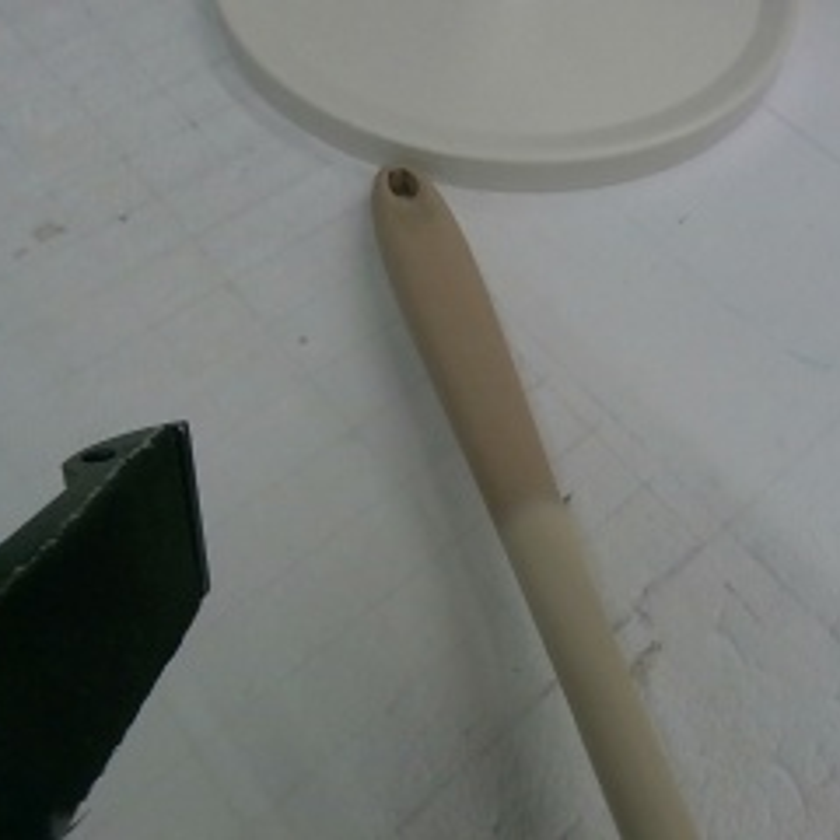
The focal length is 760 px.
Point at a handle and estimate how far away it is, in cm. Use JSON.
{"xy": [439, 288], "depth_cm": 19.2}
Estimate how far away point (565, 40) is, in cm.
24.6
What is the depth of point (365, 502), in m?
0.18
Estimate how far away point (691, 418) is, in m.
0.20
